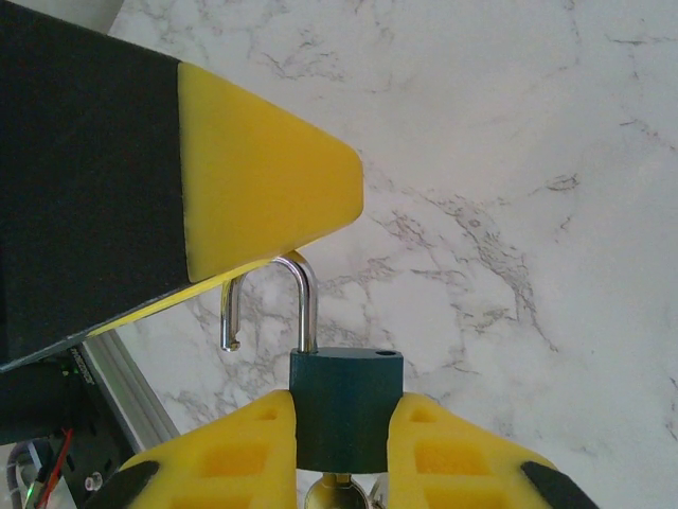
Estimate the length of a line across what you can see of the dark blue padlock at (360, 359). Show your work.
Actual size ≈ 2.4 cm
Edge pixels: (290, 367), (401, 355)
Size in pixels = sqrt((401 - 290)^2 + (367 - 355)^2) = 112 px
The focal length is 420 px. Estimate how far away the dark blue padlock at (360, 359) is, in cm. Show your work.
Depth = focal length * actual size / size in pixels = 420 * 2.4 / 112 = 9.0 cm
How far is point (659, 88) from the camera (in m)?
0.184
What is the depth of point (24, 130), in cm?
6.4
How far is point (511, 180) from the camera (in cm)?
21.0
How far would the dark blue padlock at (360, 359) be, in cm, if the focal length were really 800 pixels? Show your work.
Depth = focal length * actual size / size in pixels = 800 * 2.4 / 112 = 17.1 cm
